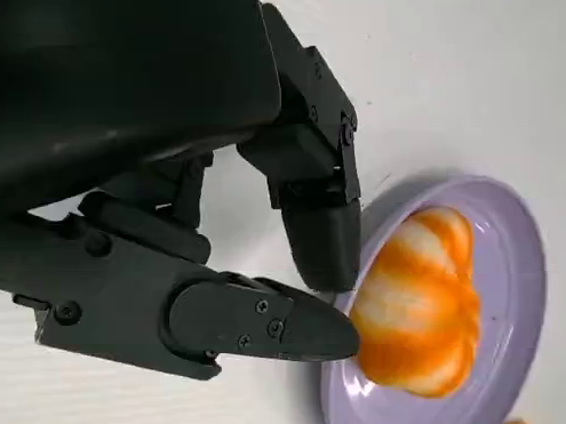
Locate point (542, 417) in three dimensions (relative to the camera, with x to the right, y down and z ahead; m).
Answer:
(0.239, 0.190, 0.399)

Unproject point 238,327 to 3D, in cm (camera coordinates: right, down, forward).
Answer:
(-1.0, 2.7, 10.2)

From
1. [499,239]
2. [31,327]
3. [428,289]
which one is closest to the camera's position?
[31,327]

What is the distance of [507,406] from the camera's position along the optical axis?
0.311 meters

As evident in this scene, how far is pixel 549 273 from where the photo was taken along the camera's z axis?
0.360 metres

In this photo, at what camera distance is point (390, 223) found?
0.222 meters

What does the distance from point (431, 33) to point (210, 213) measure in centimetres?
15.7

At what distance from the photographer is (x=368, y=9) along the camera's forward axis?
8.75 inches

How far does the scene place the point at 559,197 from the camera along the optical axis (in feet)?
1.144

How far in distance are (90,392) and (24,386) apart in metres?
0.025

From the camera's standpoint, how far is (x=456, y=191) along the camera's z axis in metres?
0.260

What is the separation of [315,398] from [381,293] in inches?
2.94

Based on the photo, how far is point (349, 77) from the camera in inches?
8.78

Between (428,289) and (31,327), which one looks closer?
(31,327)

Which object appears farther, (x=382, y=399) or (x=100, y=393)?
(x=382, y=399)

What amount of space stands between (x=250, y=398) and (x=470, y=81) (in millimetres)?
220

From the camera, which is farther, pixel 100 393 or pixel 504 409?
pixel 504 409

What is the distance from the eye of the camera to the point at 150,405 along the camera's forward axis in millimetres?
196

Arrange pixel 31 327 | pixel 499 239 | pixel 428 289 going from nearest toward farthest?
pixel 31 327
pixel 428 289
pixel 499 239

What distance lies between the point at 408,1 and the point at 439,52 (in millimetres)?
34

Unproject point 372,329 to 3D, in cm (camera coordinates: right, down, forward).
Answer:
(4.5, 6.0, 22.4)

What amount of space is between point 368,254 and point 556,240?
228 millimetres

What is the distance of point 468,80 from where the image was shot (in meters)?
0.269
